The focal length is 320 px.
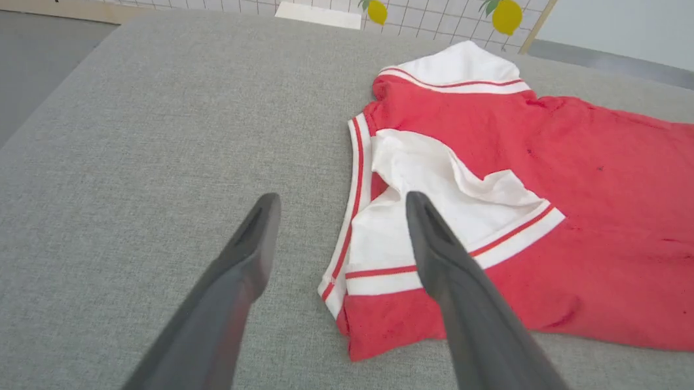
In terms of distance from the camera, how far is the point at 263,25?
0.37 metres

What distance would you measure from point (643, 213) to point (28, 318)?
0.44 metres

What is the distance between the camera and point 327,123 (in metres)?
0.28

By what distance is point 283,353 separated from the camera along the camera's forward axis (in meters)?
0.18

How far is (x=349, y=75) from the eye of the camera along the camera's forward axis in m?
0.32

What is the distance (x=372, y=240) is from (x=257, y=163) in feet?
0.35

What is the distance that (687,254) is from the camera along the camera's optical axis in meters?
0.24

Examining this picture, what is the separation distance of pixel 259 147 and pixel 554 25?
1178mm

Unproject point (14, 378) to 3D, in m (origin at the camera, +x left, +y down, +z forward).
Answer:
(0.180, 0.100, 0.157)

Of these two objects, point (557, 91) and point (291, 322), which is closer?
point (291, 322)

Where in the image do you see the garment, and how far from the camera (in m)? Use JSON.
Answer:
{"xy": [566, 185], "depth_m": 0.266}

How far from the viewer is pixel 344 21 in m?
0.81

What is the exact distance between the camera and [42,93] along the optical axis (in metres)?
0.75

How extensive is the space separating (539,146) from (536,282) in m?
0.13

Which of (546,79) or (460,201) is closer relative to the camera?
(460,201)

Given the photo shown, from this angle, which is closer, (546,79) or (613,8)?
(546,79)

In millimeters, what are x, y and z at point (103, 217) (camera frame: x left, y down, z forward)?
(166, 16, 207)

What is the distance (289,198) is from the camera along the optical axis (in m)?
0.23
